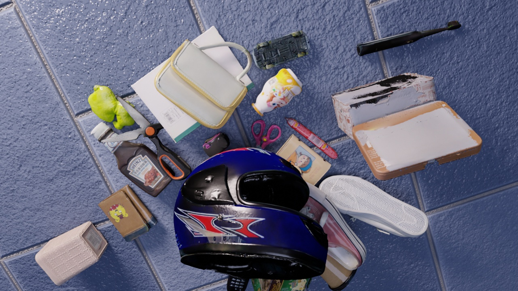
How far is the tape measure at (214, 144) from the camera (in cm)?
80.2
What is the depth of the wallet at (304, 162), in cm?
83.8
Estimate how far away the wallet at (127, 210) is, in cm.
86.0
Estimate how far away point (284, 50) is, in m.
0.74
